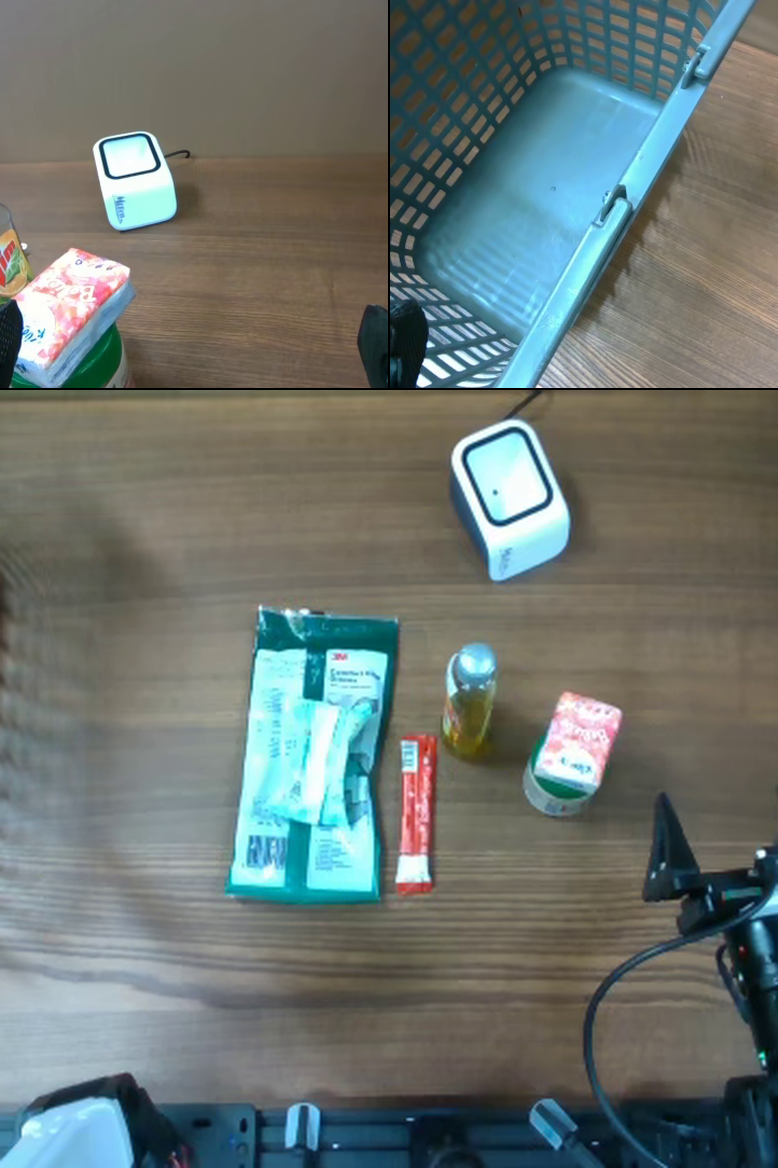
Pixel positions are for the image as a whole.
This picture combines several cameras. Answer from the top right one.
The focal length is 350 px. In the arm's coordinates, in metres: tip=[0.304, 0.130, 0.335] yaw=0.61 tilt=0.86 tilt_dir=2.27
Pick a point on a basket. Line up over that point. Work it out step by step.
Basket: pixel (532, 215)
Spot straight below the gripper: (636, 335)
Gap right in the image ≈ -0.131 m
Gap up in the image ≈ 0.143 m
Image right, in the arm's axes = (cos(yaw), sin(yaw)) = (cos(0.61), sin(0.61)) = (0.820, 0.573)
Image up, in the arm's axes = (-sin(yaw), cos(yaw)) = (-0.573, 0.820)
Move = gap right × image right + gap up × image up = -0.131 × (0.820, 0.573) + 0.143 × (-0.573, 0.820) = (-0.189, 0.042) m
Goal = tip + move = (0.304, 0.130) + (-0.189, 0.042) = (0.115, 0.172) m
Length of the move = √((-0.189)² + 0.042²) = 0.194 m
Lined up already (within 0.02 m)? 0.194 ≥ 0.02, so no
